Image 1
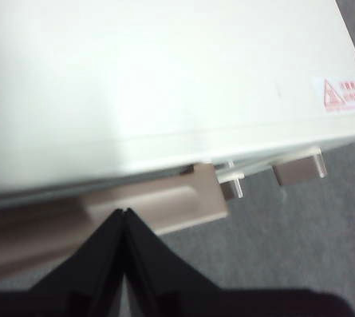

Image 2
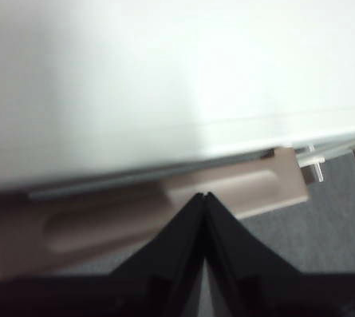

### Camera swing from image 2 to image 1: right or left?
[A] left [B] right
[B] right

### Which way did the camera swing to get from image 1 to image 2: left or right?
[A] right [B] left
[B] left

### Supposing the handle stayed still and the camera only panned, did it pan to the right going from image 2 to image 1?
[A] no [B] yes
[B] yes

